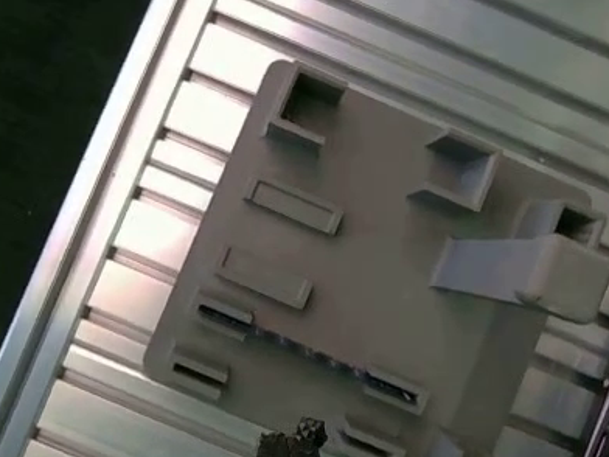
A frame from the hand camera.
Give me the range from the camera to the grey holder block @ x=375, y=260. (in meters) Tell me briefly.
The grey holder block @ x=375, y=260 sits about 0.38 metres away.
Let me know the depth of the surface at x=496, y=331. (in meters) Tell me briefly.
It's 0.39 metres away.
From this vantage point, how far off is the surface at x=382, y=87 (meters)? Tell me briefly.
0.39 metres, roughly.
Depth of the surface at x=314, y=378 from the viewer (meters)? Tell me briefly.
0.37 metres or so.
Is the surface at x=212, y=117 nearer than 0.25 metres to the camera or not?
No
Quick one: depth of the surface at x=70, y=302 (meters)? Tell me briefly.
I'd say 0.37 metres.
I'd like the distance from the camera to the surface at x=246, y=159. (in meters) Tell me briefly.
That's 0.37 metres.
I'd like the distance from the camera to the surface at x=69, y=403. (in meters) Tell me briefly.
Looks like 0.36 metres.
